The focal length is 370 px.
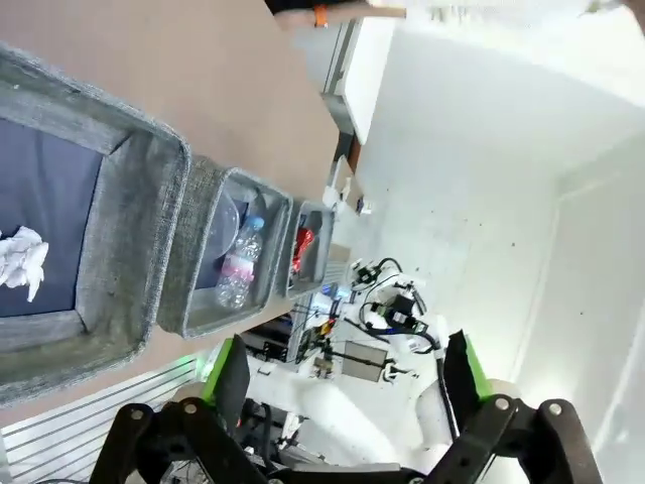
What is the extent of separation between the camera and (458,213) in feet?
12.062

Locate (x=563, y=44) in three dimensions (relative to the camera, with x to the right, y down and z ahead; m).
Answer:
(1.232, -1.050, 1.401)

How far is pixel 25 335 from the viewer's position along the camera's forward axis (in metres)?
0.246

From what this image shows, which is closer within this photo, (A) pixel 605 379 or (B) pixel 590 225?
(A) pixel 605 379

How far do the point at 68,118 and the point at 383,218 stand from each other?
3.719m

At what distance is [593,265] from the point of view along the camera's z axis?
256.3 centimetres

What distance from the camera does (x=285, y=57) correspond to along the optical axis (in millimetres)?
629

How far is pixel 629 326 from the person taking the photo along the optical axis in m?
1.874

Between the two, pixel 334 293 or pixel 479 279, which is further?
pixel 479 279

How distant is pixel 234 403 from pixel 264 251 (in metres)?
0.563

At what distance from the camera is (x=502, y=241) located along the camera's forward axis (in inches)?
139.60

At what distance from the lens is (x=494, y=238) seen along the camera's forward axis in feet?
11.714

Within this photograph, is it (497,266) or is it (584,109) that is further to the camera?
(497,266)

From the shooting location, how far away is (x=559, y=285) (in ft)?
10.102

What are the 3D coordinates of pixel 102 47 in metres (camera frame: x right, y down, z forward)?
(-0.209, -0.186, 0.259)

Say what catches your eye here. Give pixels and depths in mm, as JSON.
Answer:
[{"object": "paper wad", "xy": [21, 263], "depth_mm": 209}]

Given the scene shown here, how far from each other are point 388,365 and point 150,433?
2.597 metres

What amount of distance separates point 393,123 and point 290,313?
8.273 ft
